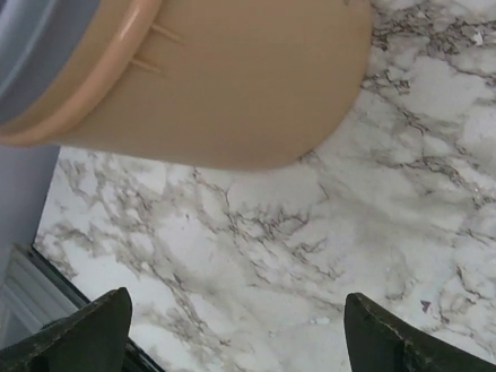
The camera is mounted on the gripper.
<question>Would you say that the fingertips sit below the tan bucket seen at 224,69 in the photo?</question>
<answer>Yep.</answer>
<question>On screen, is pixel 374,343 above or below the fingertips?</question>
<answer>Pixel 374,343 appears below the fingertips in the photo.</answer>
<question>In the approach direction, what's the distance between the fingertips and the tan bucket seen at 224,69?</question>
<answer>Looks like 13.6 centimetres.</answer>
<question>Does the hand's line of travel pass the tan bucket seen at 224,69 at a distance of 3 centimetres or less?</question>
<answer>Yep.</answer>
